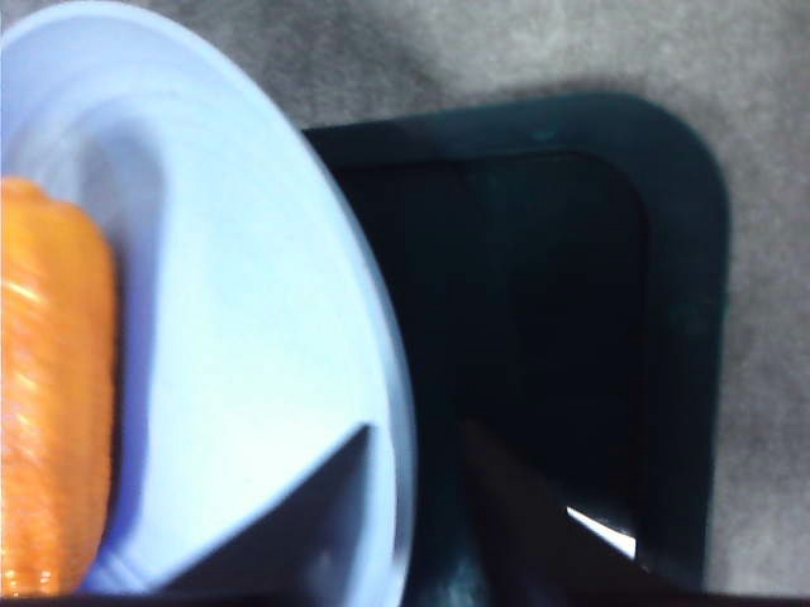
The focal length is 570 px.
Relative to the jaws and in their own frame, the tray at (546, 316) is 0.026 m to the right, 0.027 m up and 0.003 m forward.
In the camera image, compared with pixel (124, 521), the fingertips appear higher.
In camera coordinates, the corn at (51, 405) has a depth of 0.155 m.
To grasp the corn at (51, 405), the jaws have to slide left.
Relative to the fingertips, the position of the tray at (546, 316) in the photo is higher.
